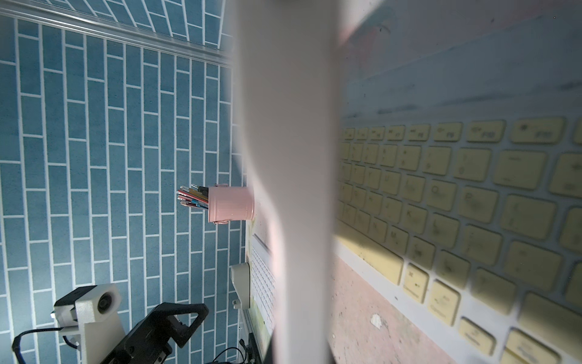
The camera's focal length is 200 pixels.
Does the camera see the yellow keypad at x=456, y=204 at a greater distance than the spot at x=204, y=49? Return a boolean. False
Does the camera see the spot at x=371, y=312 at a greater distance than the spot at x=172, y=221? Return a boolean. False
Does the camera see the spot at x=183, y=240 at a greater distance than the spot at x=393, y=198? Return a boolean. True
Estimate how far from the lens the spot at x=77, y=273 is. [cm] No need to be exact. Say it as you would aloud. Fifty-six centimetres.
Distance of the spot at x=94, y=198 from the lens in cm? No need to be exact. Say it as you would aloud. Fifty-six centimetres.
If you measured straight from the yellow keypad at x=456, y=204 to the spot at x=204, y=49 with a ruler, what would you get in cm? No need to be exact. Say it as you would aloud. Seventy-three centimetres.
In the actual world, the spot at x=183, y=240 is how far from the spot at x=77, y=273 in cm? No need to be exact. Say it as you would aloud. Twenty-six centimetres.
